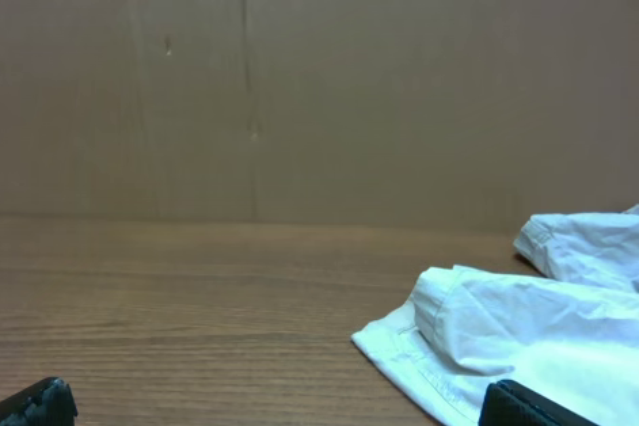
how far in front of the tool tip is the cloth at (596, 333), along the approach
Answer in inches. 8.1 inches
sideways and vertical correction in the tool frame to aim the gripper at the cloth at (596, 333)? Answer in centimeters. Right: 24.5 centimeters; down: 13.2 centimeters
